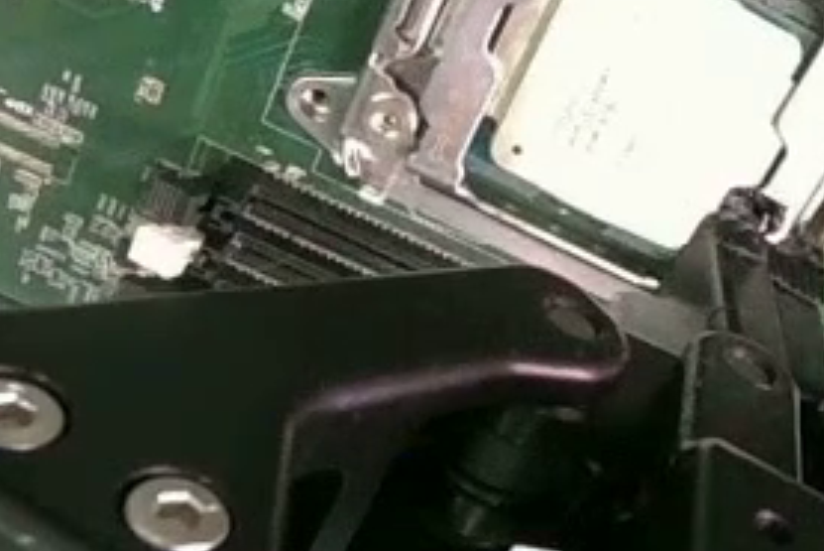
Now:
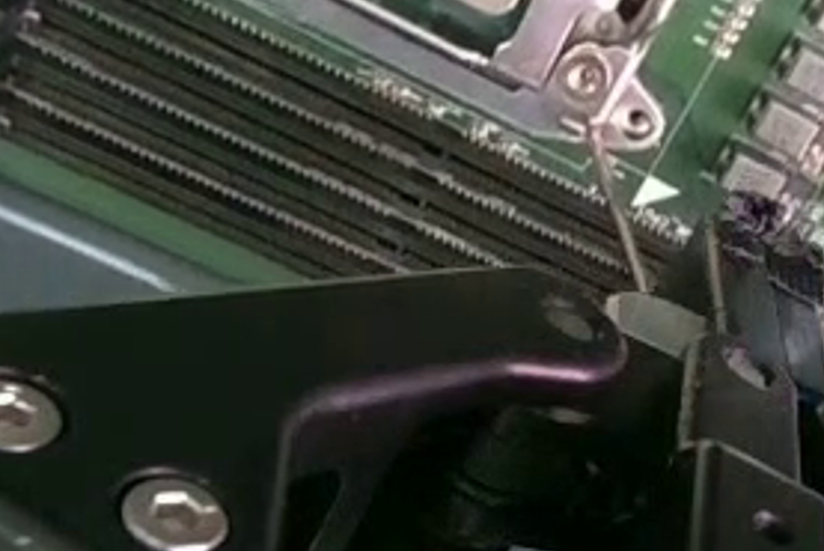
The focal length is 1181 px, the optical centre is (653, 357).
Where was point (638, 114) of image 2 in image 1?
hidden
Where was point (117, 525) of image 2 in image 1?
on the gripper
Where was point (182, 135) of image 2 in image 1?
hidden
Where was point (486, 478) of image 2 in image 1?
on the gripper
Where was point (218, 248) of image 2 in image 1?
hidden
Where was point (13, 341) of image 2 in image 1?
on the gripper
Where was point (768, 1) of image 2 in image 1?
out of view
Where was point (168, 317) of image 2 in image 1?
on the gripper
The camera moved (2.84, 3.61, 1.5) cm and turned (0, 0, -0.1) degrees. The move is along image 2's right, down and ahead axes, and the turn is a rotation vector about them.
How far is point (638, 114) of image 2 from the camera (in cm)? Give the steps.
In image 1: hidden, so can't triangulate
Depth ≈ 20.5 cm
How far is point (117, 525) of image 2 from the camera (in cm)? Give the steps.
In image 1: it moves with the camera, so can't triangulate
Depth ≈ 6.8 cm
